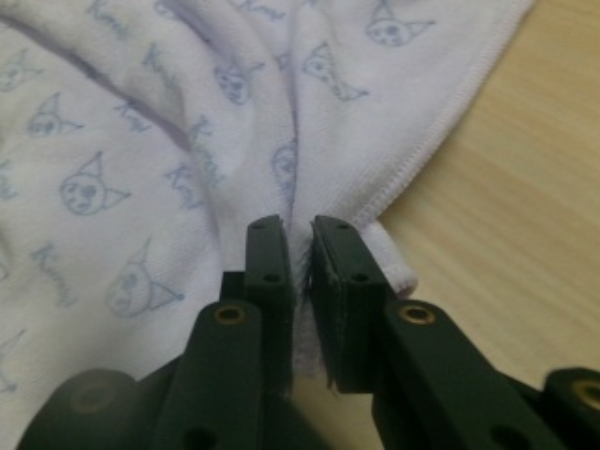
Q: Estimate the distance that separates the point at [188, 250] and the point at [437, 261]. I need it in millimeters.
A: 84
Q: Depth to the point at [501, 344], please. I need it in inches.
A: 5.0
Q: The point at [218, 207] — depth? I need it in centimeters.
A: 12.8
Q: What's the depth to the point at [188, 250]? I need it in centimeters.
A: 12.9
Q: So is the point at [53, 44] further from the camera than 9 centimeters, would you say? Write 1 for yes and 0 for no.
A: 1
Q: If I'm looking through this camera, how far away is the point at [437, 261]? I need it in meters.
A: 0.142
